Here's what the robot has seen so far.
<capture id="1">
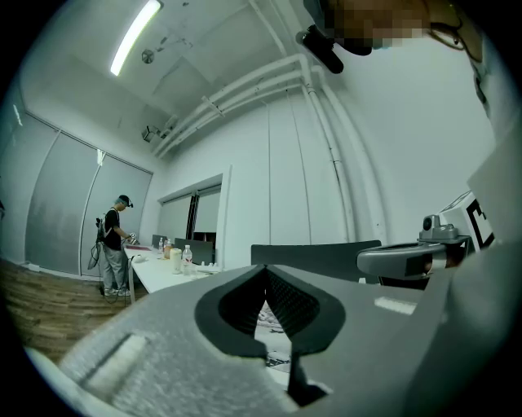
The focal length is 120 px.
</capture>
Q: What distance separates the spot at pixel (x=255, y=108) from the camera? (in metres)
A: 1.51 m
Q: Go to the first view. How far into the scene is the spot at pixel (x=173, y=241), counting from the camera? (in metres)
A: 1.86 m
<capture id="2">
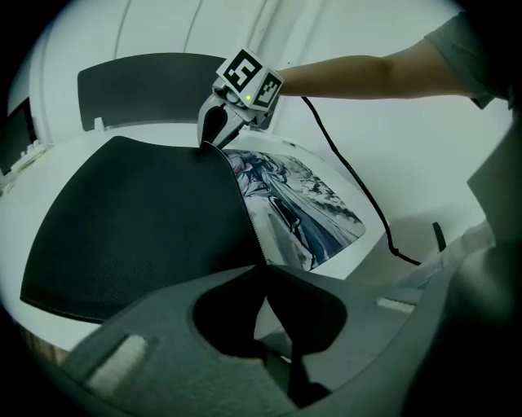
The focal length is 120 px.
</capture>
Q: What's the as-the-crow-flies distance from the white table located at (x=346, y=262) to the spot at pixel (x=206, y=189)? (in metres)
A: 0.21 m
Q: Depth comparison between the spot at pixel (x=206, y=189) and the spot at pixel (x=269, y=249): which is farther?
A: the spot at pixel (x=206, y=189)
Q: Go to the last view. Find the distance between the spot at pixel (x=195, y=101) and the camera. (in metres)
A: 0.33 m
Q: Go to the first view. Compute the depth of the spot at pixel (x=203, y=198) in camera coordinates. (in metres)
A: 1.76 m
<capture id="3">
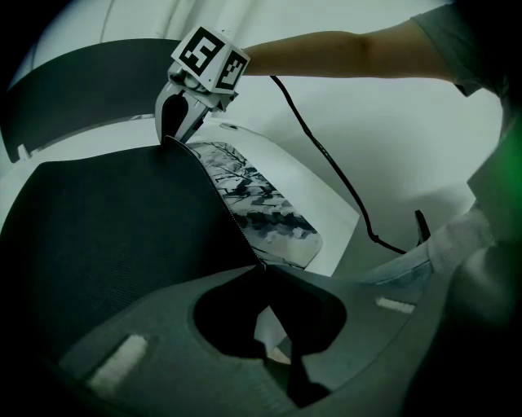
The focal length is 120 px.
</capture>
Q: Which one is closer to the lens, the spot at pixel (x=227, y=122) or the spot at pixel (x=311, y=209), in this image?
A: the spot at pixel (x=311, y=209)
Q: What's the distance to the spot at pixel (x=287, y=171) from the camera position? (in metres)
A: 0.27 m
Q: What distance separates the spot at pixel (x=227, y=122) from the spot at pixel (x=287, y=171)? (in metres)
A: 0.33 m
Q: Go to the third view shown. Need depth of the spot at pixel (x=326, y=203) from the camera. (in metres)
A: 0.23 m
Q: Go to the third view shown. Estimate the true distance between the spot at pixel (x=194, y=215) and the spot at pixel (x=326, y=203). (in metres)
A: 0.23 m
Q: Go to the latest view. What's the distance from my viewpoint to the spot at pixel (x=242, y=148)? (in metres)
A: 0.27 m
